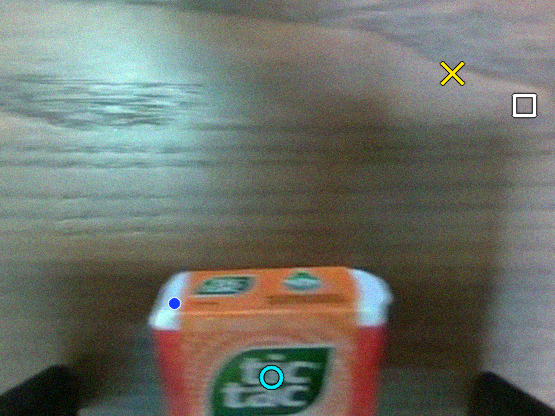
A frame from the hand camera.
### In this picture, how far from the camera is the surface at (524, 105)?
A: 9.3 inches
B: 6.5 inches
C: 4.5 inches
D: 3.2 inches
D

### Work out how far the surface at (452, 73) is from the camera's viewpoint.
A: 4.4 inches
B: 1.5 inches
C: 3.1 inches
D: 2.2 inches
C

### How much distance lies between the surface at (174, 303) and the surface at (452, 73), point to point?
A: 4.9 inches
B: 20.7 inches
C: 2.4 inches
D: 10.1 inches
C

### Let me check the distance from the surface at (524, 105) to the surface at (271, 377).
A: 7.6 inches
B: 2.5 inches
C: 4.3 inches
B

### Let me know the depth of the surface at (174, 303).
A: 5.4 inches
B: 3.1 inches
B

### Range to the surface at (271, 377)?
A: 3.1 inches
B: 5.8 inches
A

